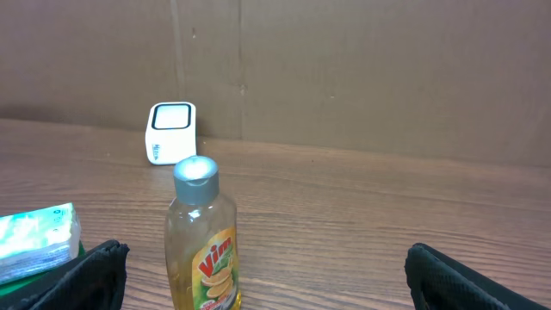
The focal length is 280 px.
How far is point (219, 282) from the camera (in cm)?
22.3
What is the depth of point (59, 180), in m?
0.471
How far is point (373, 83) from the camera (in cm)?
55.6
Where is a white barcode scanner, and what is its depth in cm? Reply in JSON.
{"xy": [170, 123], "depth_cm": 53.5}
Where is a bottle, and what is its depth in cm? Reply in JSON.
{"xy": [200, 224], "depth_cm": 19.7}
